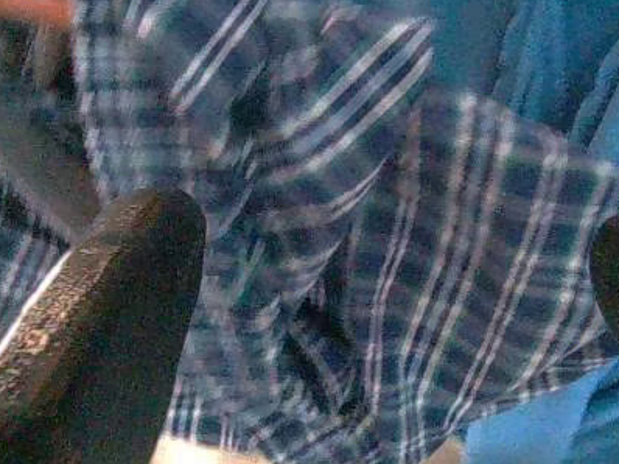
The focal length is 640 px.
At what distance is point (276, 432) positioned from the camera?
0.737 feet

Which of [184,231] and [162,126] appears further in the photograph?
[162,126]

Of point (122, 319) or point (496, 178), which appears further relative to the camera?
point (496, 178)

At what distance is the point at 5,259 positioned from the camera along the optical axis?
218 mm

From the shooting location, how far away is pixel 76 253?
7.6 cm

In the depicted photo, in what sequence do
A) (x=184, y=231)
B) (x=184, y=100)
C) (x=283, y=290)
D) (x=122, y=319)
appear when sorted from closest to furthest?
(x=122, y=319) → (x=184, y=231) → (x=184, y=100) → (x=283, y=290)

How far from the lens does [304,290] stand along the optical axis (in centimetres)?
18.1

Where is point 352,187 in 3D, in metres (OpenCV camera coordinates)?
(0.011, -0.011, 0.155)

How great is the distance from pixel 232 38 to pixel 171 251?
65 mm

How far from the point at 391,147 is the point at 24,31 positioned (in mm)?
106

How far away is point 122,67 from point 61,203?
5.4cm

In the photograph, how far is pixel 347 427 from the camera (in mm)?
223

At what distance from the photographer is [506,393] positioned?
200 mm

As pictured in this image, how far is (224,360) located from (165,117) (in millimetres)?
76

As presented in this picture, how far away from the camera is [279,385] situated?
0.198 meters

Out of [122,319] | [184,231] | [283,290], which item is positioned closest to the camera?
[122,319]

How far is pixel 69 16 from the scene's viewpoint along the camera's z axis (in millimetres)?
163

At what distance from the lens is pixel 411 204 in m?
0.175

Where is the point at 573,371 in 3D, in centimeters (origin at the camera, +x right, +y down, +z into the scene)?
(8.2, 4.4, 19.4)

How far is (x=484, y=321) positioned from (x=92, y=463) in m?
0.139

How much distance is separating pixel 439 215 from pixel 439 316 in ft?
0.122

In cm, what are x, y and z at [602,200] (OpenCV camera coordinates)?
(7.2, -0.8, 15.0)

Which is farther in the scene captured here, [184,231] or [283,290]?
[283,290]
